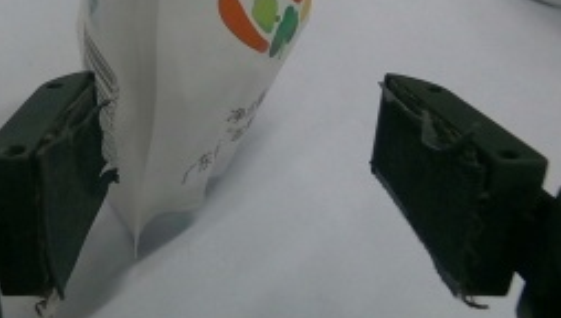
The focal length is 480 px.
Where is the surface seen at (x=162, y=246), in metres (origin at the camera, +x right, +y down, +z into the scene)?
(-0.033, 0.024, 0.131)

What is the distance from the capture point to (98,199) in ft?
0.313

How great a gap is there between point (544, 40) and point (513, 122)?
79 mm

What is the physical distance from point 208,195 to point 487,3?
20.9cm

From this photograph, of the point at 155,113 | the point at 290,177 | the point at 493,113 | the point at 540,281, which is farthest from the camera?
the point at 493,113

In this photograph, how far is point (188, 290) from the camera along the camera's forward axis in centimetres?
12.9

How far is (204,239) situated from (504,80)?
0.173m

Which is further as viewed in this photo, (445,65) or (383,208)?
(445,65)

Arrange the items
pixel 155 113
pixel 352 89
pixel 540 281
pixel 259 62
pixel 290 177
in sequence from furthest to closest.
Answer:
pixel 352 89 → pixel 290 177 → pixel 259 62 → pixel 155 113 → pixel 540 281

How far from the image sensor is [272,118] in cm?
17.1

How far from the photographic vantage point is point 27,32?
0.150 m

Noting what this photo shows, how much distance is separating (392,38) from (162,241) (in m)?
0.147

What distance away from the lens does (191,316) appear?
0.125 meters

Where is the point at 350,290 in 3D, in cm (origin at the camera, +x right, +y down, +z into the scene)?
(2.0, 3.8, 14.9)

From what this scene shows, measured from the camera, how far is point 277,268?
0.467 feet

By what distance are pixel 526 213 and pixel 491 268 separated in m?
0.011

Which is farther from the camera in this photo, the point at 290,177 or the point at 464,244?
the point at 290,177

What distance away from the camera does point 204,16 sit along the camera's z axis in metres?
0.096

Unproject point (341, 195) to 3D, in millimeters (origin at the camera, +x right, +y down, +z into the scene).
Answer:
(19, 12, 166)

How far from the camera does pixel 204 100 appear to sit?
0.352 ft

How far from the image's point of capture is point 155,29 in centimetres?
8.8

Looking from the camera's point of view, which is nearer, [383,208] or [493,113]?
[383,208]
